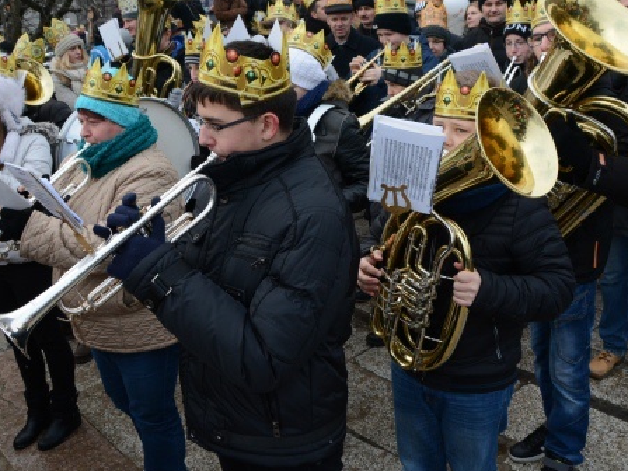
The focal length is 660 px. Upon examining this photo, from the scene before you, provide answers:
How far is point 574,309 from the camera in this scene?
10.4 feet

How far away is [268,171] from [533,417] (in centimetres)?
267

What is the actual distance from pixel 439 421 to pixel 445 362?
0.33 m

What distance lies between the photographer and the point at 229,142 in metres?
2.09

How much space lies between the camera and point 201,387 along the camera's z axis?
88.5 inches

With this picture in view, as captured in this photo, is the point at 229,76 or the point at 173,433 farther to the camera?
the point at 173,433

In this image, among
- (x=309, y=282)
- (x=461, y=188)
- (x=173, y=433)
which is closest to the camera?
(x=309, y=282)

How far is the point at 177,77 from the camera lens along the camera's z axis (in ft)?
19.2

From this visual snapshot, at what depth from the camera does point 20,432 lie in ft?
13.8

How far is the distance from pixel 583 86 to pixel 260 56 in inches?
61.8

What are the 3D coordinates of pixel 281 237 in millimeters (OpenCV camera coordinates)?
(-98, 6, 1953)

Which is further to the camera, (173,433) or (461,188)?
(173,433)

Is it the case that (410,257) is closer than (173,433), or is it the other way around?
(410,257)

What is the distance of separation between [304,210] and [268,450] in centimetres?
79

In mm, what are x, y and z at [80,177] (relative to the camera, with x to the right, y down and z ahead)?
(-1156, -289, 3245)

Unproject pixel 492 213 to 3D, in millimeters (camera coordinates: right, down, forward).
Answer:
(645, -79, 2387)

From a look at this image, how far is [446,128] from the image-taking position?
249cm

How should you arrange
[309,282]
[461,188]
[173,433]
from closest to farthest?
1. [309,282]
2. [461,188]
3. [173,433]

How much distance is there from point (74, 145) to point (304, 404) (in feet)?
9.21

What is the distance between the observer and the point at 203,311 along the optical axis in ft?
6.22

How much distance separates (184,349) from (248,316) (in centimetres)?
51

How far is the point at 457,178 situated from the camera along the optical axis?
2258 mm

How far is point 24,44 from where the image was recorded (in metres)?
6.33
